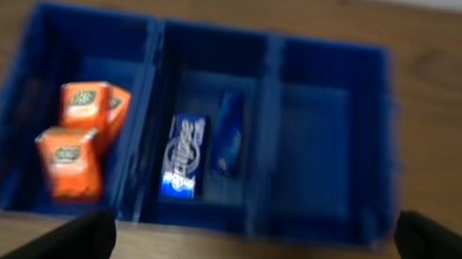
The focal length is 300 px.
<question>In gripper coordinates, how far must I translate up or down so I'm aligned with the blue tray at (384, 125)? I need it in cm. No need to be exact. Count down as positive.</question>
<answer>4</answer>
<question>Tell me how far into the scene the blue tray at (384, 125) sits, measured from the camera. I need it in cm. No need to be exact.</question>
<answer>24</answer>
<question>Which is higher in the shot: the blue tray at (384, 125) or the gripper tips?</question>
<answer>the blue tray at (384, 125)</answer>
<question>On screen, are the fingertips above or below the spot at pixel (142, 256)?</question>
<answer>above</answer>
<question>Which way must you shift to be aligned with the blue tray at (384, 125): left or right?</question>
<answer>right</answer>
